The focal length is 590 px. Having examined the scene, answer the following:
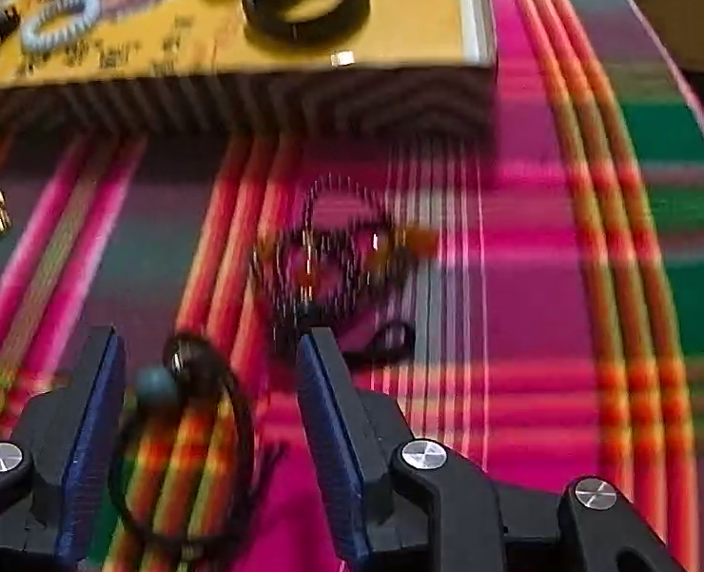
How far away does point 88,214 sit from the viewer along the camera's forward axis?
0.675 ft

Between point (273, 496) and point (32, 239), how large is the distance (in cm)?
13.7

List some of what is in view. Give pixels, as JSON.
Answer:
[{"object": "black cord bracelet", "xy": [182, 454]}]

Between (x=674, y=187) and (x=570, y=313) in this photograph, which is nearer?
(x=570, y=313)

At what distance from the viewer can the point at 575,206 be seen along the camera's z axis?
0.19 meters

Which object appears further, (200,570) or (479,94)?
(479,94)

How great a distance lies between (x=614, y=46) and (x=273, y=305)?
7.79 inches

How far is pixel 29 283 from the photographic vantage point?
0.19m

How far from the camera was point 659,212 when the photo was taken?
0.19 m

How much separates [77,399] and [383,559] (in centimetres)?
5.5

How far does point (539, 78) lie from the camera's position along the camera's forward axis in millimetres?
229

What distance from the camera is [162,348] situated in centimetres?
17.2

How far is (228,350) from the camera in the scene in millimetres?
170

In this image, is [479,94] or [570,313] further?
[479,94]

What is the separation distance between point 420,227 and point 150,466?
0.352 feet

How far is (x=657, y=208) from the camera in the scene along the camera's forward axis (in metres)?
0.19

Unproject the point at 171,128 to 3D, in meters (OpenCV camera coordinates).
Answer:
(-0.072, -0.063, 0.221)

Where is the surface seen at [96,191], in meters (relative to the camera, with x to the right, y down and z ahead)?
(-0.100, -0.036, 0.212)
